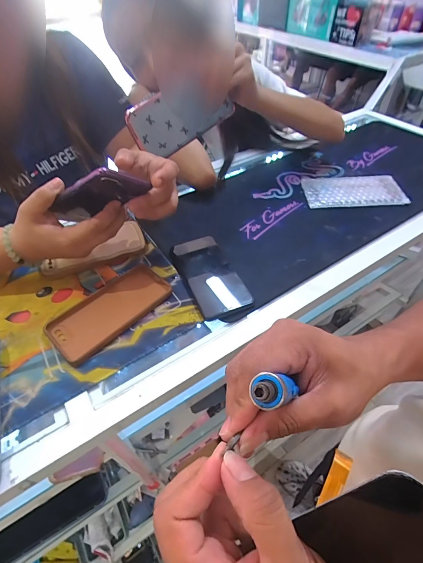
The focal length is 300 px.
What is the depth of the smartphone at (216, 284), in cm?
43.8
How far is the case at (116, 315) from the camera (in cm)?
39.9
